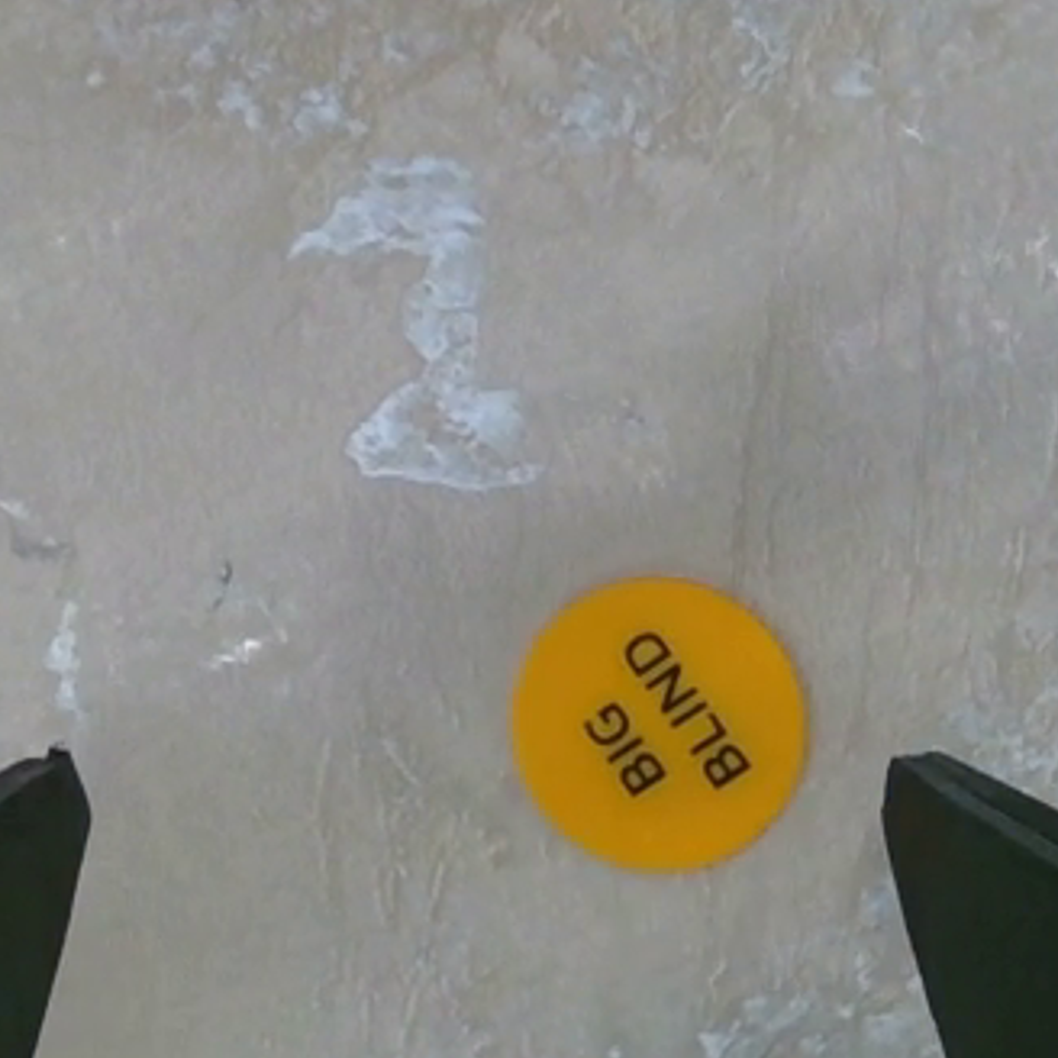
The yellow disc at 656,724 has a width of 5 centimetres.
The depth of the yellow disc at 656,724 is 23 centimetres.
